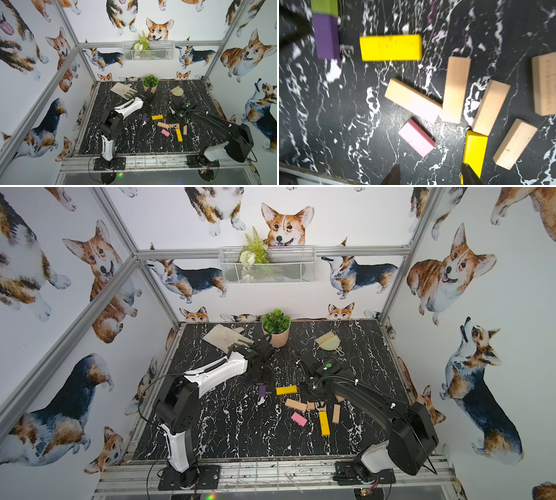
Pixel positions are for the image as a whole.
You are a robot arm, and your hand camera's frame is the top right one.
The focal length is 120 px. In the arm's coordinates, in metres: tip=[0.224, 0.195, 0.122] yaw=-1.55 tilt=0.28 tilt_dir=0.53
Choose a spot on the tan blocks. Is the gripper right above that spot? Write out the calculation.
Tan blocks: at (455, 88)
Where the gripper would land: (441, 121)
Gap right in the picture: about 0.019 m
Gap up in the picture: about 0.048 m
Picture right, in the arm's axes = (cos(yaw), sin(yaw)) = (cos(-1.55), sin(-1.55)) = (0.021, -1.000)
Picture up, in the arm's axes = (-sin(yaw), cos(yaw)) = (1.000, 0.021)
Move = gap right * picture right + gap up * picture up = 0.019 * (0.021, -1.000) + 0.048 * (1.000, 0.021) = (0.048, -0.018) m
New position = tip + move = (0.224, 0.195) + (0.048, -0.018) = (0.272, 0.177) m
Length of the move = sqrt(0.048^2 + (-0.018)^2) = 0.051 m
Lined up (within 0.02 m)? 0.051 >= 0.02, so no
